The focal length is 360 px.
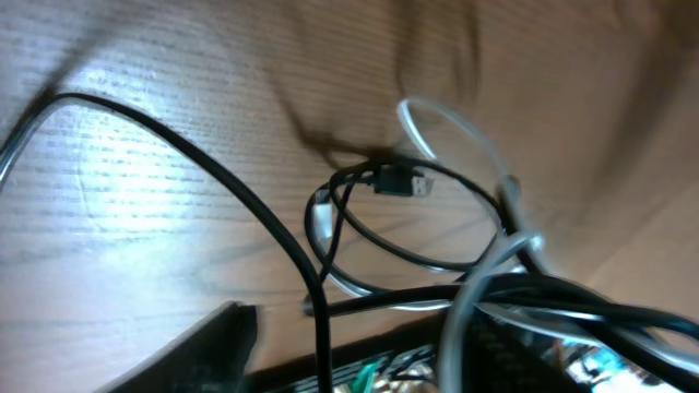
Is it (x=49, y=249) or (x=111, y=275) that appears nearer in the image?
(x=49, y=249)

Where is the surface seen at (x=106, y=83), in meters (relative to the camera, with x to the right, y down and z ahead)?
(-0.091, -0.042, 0.129)

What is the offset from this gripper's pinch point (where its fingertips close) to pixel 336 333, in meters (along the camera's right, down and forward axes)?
(-0.015, 0.110, 0.277)

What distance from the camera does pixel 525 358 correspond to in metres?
0.064

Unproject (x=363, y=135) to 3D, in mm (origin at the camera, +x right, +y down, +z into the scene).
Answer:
(6, -35, 205)

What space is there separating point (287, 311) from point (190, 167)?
172 mm

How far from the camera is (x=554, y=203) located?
0.416 m

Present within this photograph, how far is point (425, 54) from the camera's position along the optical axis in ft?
0.613

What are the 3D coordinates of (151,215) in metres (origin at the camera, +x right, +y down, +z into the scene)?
(-0.100, 0.009, 0.175)

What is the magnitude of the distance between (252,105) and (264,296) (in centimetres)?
15.8

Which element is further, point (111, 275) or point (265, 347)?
point (265, 347)

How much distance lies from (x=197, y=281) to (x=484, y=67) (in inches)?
8.69

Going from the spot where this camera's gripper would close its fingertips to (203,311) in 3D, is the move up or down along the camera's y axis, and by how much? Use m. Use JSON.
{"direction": "down", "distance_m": 0.046}

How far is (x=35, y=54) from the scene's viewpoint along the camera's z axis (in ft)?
0.377

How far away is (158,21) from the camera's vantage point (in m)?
0.124

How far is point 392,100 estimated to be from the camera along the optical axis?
19.8 centimetres

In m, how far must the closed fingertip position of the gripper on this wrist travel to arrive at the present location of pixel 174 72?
0.115

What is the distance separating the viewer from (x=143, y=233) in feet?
0.591

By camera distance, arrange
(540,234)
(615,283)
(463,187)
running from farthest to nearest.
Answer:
(615,283)
(540,234)
(463,187)

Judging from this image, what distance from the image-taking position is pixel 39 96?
12.3cm

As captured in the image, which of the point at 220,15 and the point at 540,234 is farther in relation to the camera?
the point at 540,234

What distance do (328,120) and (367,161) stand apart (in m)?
0.045

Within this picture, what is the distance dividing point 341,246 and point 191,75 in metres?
0.164

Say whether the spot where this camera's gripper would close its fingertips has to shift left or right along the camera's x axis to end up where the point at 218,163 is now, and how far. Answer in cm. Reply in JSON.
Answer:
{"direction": "left", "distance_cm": 6.4}

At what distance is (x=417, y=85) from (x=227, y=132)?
10.6 centimetres

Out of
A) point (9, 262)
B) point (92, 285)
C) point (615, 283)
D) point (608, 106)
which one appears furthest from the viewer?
point (615, 283)

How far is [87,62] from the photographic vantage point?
0.123m
